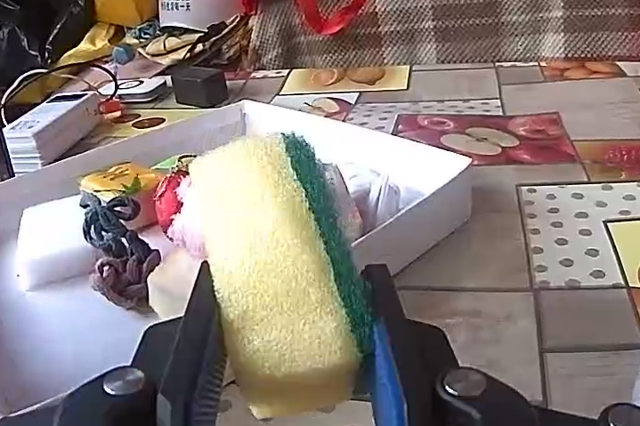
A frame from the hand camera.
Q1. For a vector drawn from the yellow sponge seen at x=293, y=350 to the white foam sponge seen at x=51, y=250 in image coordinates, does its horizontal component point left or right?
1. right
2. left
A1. 2

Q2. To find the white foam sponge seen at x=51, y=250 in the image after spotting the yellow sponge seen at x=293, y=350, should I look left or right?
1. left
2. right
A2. 1

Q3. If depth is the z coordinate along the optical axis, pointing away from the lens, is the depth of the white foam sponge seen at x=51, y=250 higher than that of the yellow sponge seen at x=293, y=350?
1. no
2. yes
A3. 2

